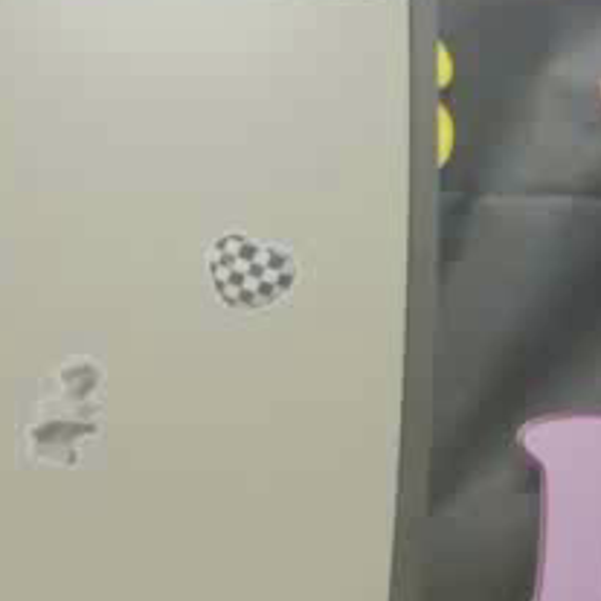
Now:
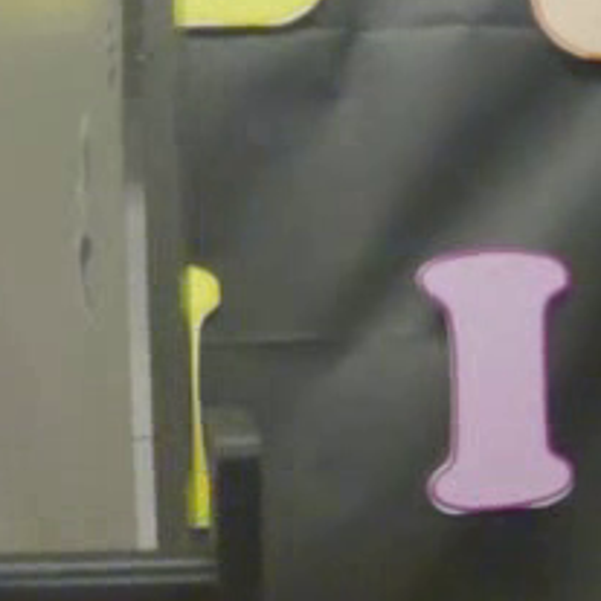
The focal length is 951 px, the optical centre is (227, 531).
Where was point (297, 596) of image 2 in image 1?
out of view
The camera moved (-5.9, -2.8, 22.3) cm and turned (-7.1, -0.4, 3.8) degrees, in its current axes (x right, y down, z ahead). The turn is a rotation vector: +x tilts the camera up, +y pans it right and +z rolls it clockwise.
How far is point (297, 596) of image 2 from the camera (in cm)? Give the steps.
Same point in image 1: out of view, so can't triangulate
Estimated depth ≈ 102.8 cm
